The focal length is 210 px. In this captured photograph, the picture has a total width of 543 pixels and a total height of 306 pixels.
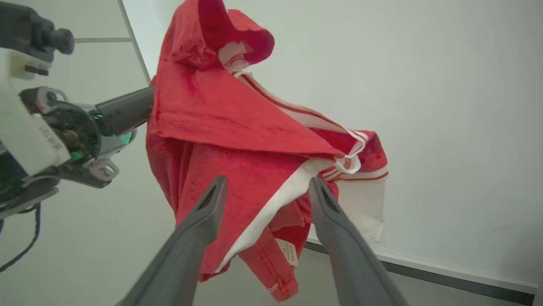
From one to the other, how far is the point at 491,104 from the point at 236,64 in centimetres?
49.1

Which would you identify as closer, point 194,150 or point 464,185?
point 194,150

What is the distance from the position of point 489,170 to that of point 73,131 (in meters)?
0.654

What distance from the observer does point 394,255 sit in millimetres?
624

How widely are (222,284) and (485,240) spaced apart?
825 mm

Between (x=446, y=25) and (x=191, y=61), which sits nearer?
(x=191, y=61)

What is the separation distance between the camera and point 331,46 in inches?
19.26

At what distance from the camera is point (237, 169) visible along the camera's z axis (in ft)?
0.447

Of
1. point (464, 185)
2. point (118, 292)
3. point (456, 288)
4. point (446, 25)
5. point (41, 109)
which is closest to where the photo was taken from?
point (41, 109)

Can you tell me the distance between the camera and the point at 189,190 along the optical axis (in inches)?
5.80

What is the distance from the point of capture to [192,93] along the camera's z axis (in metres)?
0.144

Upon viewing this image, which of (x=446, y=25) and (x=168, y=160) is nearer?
(x=168, y=160)

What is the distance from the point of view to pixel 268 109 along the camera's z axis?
0.142m

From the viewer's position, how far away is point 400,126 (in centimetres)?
47.4

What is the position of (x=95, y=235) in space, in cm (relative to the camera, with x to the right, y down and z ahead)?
(-54.9, 20.7, 64.1)

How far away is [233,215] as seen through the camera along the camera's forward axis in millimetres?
128

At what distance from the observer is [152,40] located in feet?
2.538

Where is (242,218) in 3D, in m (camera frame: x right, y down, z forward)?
(-0.016, 0.030, 0.126)

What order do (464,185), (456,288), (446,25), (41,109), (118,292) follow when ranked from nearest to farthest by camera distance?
(41,109) < (446,25) < (464,185) < (456,288) < (118,292)

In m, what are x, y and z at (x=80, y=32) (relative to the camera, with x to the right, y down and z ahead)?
(-0.547, -0.399, 0.569)

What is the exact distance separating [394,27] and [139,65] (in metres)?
0.748

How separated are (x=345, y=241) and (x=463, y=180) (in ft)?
1.814

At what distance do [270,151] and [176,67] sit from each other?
0.313ft
